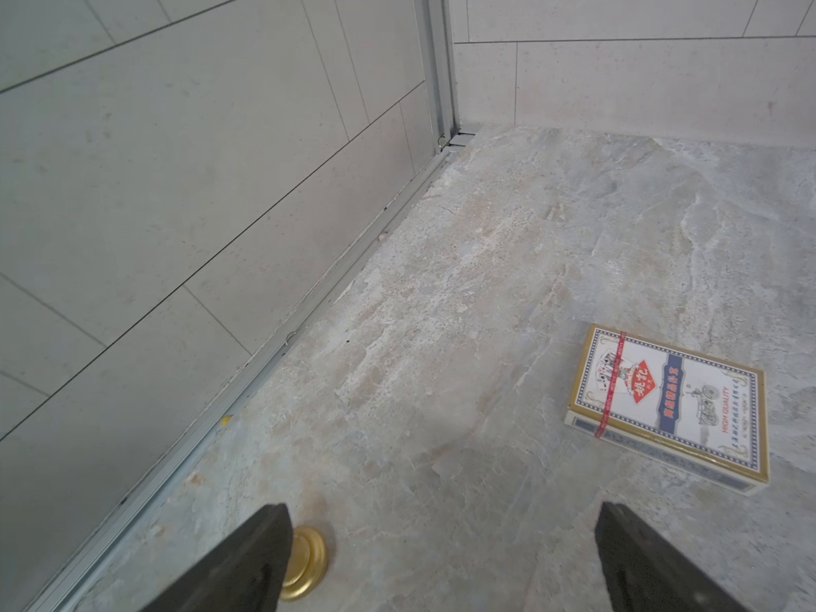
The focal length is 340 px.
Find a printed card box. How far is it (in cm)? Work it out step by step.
Location: (688, 400)
Endpoints: (663, 461), (693, 352)
Size in the image = sqrt((693 - 663)^2 + (461 - 352)^2) = 113 px
True size ≈ 5.8 cm
Depth = focal length * true size / size in the image = 340 * 5.8 / 113 = 17.5 cm
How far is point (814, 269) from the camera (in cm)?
22.9
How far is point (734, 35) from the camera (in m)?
0.306
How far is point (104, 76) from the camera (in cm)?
19.0
